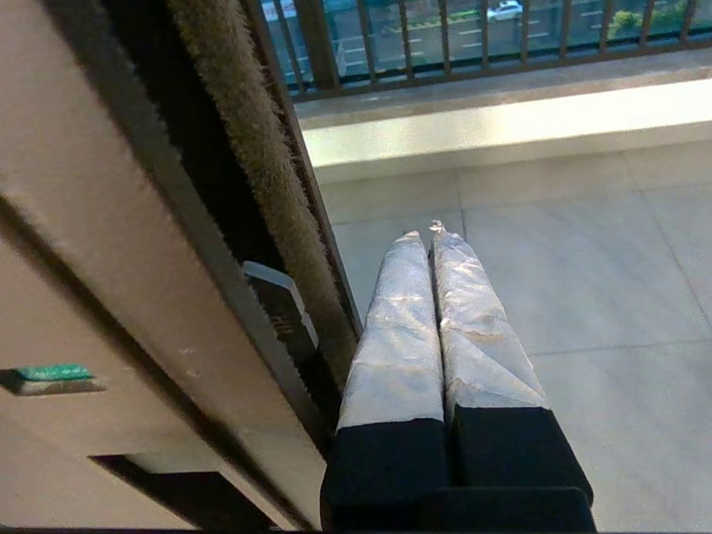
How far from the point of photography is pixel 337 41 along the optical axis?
1698 mm

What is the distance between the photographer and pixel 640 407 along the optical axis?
111.8 centimetres

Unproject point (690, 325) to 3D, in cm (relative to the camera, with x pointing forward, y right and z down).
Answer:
(122.3, 86.6, 15.1)

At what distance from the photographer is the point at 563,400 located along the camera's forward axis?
3.817ft

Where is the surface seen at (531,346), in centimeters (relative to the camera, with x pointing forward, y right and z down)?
(127.6, 46.1, 20.7)

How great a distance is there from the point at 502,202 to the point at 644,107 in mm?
564

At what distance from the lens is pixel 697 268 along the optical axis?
1.327 m

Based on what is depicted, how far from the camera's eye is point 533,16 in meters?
1.585

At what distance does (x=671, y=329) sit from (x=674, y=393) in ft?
0.608

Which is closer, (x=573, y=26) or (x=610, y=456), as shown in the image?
(x=610, y=456)

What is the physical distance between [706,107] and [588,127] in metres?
0.378

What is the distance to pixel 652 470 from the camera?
1026 millimetres

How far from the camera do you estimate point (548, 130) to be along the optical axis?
167.4 centimetres

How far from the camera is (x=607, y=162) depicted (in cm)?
166.7

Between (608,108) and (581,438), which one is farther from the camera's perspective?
(608,108)

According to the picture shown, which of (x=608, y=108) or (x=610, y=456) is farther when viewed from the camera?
(x=608, y=108)

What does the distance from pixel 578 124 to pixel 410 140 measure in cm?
57.7

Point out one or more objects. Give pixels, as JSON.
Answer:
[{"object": "bristly tan brush strip", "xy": [252, 148]}]
